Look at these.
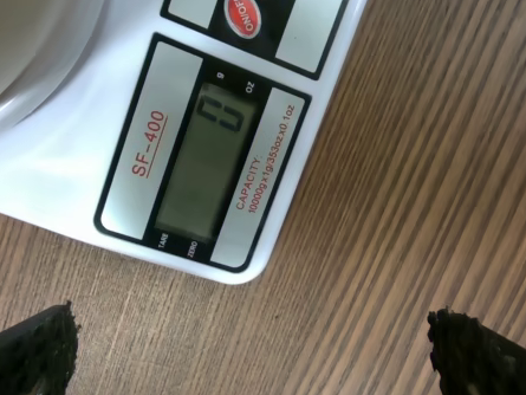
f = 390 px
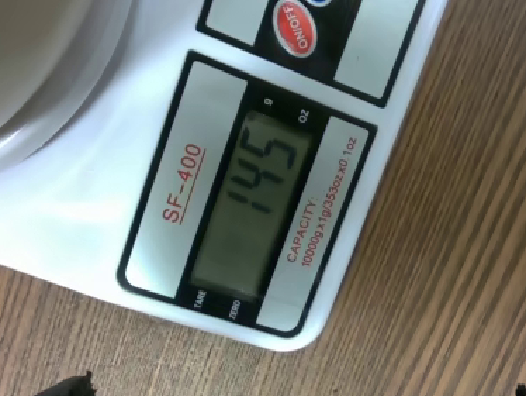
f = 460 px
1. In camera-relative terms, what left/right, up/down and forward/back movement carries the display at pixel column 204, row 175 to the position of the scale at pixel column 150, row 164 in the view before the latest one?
1.7 centimeters left, then 0.3 centimeters up, then 0.3 centimeters back
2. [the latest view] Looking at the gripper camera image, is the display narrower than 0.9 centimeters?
no
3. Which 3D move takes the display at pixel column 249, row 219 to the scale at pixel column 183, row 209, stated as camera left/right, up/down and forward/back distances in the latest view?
1.8 centimeters left, then 0.3 centimeters up, then 0.3 centimeters back
